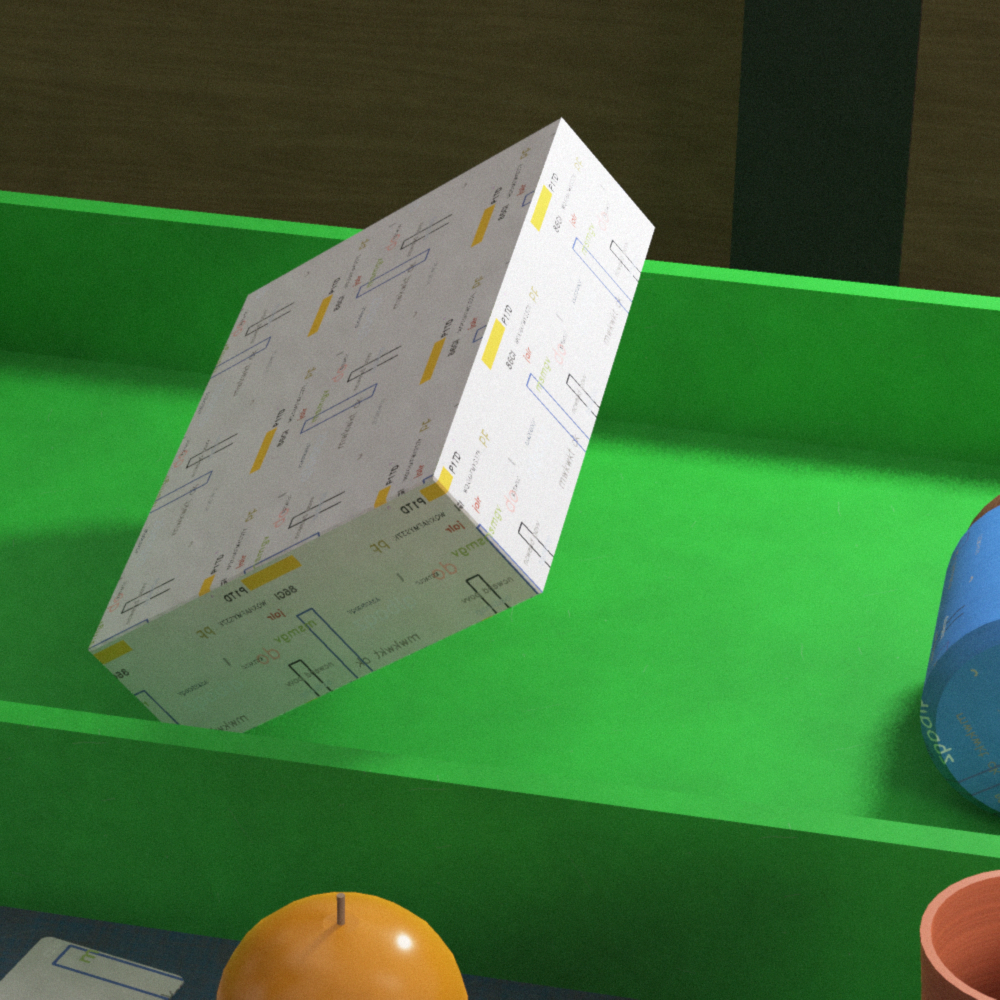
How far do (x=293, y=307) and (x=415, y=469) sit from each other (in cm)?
20.3

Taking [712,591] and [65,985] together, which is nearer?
[65,985]

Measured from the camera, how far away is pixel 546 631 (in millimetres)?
1285

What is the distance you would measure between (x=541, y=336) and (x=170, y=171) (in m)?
2.60

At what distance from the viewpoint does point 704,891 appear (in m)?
1.07

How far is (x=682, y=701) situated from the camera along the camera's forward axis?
124.4 cm

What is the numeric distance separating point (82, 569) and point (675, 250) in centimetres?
240.5

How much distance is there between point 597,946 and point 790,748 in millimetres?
161

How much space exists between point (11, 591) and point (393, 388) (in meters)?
0.23

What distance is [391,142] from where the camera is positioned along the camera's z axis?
366.7 cm

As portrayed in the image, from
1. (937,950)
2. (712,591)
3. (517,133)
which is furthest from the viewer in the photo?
(517,133)

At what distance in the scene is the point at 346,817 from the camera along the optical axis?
3.551 feet

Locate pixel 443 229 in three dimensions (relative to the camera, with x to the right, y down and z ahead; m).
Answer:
(-0.021, -0.100, 1.235)

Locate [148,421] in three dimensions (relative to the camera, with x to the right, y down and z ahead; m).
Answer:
(-0.150, -0.034, 1.429)

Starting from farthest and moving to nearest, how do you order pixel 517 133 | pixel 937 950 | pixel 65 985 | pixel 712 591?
pixel 517 133, pixel 712 591, pixel 65 985, pixel 937 950

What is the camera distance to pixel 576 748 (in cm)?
121.5

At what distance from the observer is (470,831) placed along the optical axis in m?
1.07

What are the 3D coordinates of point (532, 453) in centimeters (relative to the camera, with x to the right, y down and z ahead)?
(1.1, -1.6, 113.4)

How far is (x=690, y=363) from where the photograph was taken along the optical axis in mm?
1415

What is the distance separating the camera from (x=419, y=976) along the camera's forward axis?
3.281 ft

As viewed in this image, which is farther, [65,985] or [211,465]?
[211,465]

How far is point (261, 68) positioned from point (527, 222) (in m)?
2.50
